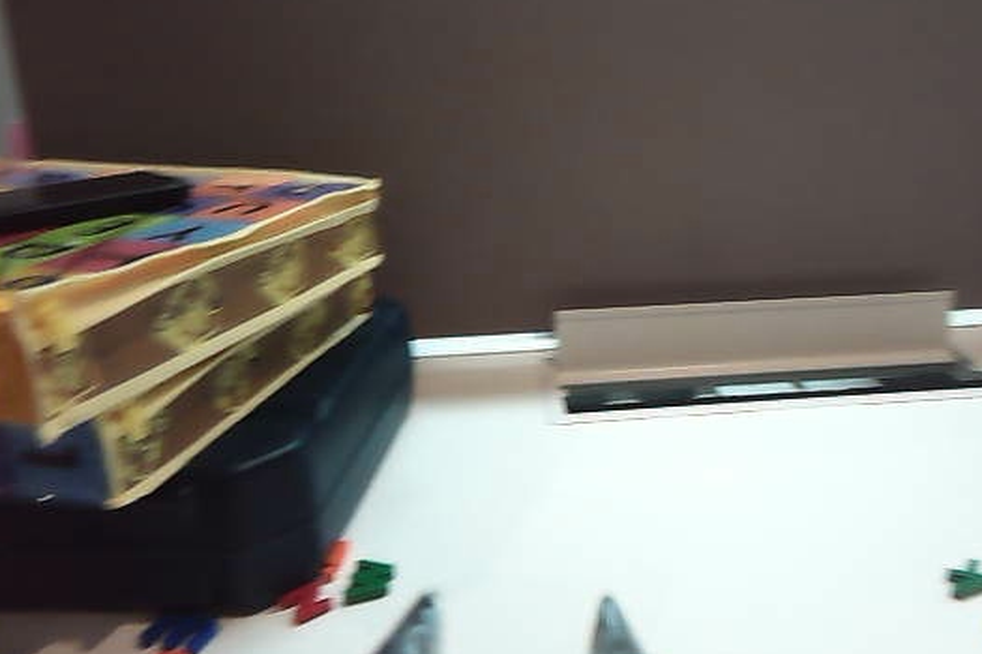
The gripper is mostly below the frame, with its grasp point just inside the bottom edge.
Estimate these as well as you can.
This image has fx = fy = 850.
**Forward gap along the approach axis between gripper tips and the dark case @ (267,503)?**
266 millimeters

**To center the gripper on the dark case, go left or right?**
left

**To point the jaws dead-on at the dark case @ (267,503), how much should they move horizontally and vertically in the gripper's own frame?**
164 millimeters left; 230 millimeters down

